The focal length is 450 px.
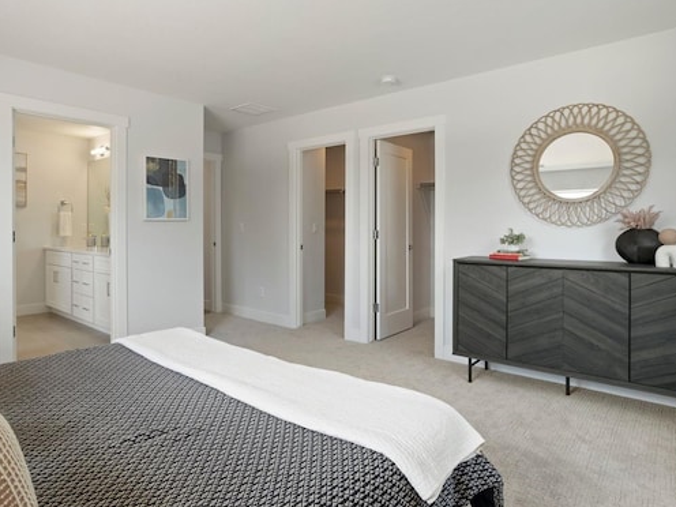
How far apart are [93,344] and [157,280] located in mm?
886

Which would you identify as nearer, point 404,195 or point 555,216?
point 555,216

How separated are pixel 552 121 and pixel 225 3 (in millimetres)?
2411

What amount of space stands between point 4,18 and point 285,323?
3.70 m

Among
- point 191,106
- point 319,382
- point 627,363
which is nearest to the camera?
point 319,382

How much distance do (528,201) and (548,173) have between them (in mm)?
241

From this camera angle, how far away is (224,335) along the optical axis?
4681 millimetres

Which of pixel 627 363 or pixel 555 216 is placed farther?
pixel 555 216

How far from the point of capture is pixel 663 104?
9.53ft

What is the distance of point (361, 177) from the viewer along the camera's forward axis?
4.43 m

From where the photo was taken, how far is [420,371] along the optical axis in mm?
3575

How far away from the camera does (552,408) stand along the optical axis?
2.88 metres

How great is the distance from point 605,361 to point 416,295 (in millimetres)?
2865

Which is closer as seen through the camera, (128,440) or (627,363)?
(128,440)

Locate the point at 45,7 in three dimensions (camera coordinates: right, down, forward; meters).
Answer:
(-1.68, -1.41, 2.47)

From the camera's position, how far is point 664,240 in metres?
2.72

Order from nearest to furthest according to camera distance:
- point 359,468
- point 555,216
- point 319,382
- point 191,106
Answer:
point 359,468, point 319,382, point 555,216, point 191,106

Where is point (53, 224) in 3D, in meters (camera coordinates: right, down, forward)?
(-3.84, -0.40, 5.90)

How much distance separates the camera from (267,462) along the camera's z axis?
1067 mm

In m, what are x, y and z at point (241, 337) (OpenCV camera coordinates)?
(-1.00, 0.87, 4.64)

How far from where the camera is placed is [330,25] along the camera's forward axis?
2719 millimetres

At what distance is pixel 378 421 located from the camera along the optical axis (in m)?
1.29

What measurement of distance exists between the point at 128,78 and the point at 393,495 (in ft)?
12.5
